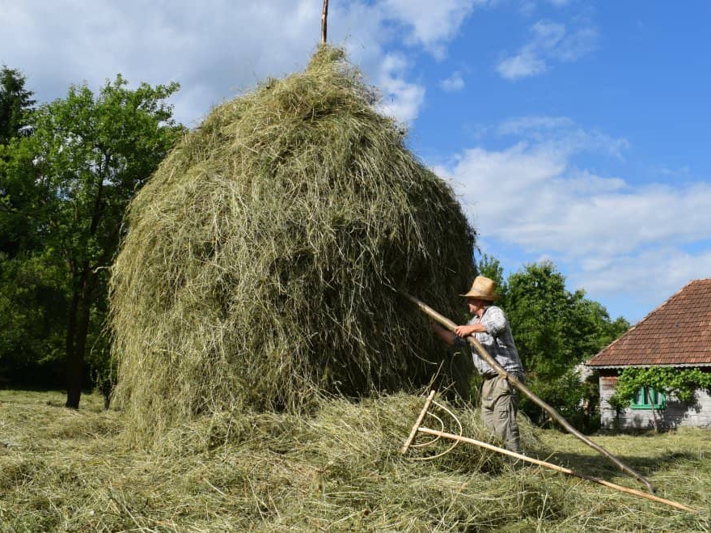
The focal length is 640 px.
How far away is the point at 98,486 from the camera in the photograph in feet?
15.1

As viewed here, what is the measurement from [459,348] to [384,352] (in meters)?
1.08

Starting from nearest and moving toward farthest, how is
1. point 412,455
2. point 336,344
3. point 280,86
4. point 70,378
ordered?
1. point 412,455
2. point 336,344
3. point 280,86
4. point 70,378

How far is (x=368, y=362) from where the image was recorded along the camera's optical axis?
5855 millimetres

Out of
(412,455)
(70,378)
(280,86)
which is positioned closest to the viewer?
(412,455)

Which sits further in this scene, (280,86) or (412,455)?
(280,86)

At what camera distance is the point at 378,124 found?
22.3ft

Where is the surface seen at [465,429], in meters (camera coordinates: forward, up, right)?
(5.28, -1.34, 0.90)

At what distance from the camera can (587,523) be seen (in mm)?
4201

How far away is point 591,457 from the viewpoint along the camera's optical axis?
818 centimetres

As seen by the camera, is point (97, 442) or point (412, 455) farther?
point (97, 442)

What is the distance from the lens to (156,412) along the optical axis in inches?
238

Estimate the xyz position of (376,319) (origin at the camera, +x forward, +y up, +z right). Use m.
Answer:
(6.10, -0.51, 0.20)

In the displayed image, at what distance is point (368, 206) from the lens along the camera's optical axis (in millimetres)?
6062

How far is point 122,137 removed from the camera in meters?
16.1

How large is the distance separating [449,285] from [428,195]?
995 millimetres

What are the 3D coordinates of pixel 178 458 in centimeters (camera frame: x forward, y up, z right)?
(529, -158, -145)

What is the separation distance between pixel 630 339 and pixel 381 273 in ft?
54.8

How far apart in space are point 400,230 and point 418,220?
31 centimetres

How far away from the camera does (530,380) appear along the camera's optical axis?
2401cm

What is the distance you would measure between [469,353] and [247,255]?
9.32 feet

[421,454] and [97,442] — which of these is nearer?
[421,454]

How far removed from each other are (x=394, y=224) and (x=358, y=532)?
3.01m
